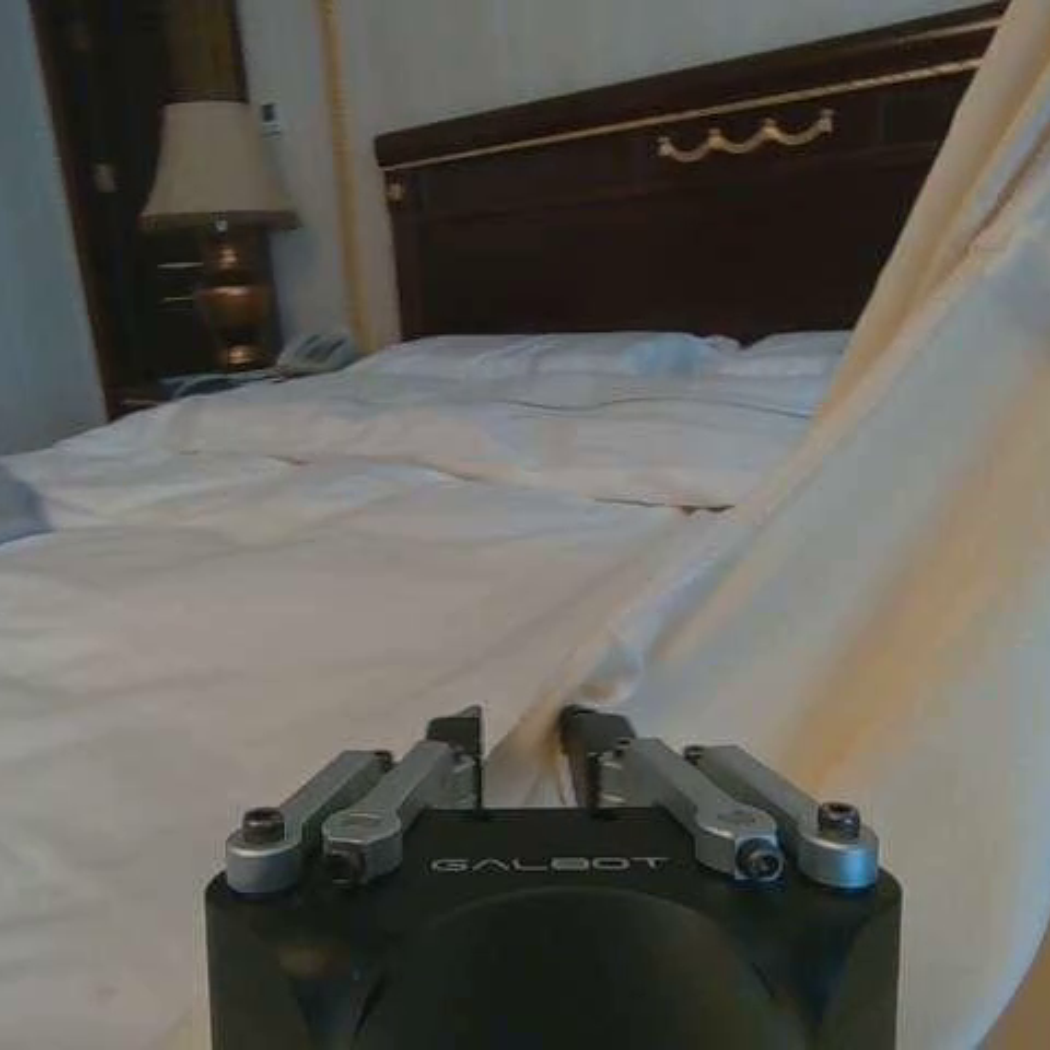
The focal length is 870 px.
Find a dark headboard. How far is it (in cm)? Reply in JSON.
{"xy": [543, 217], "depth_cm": 200.2}
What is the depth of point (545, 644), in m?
0.542
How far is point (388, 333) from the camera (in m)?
2.458
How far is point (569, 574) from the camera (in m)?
0.658
